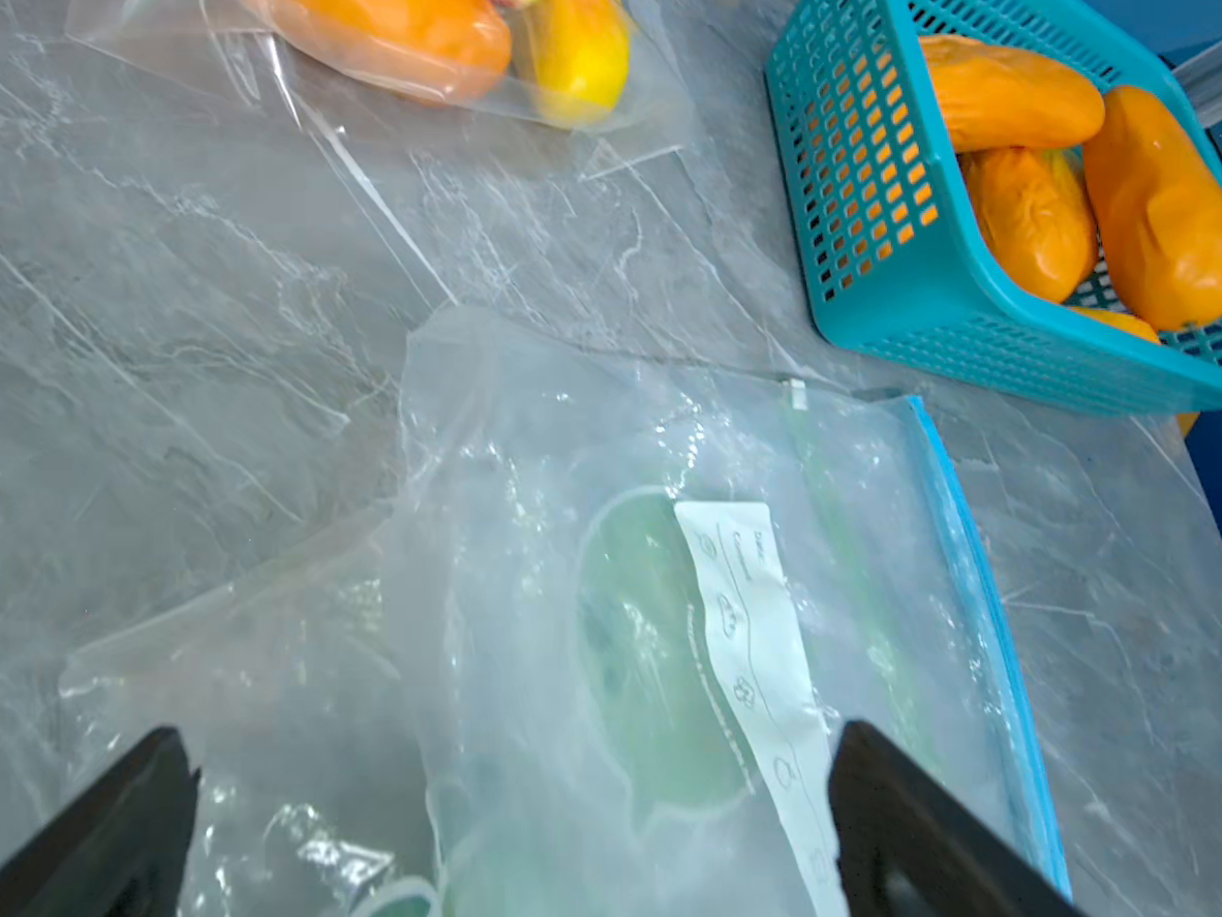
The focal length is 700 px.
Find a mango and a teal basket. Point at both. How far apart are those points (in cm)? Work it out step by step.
Mango: pixel (575, 41), depth ≈ 29.8 cm
Teal basket: pixel (913, 296), depth ≈ 31.8 cm
Gap in the image plane ≈ 18.6 cm
Depth gap = 31.8 - 29.8 = 2.0 cm
Total distance = √(gap in the image plane² + depth gap²) = √(18.6² + 2.0²) = 18.7 cm
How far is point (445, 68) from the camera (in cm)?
26.8
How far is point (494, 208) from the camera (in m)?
0.310
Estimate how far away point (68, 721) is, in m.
0.183
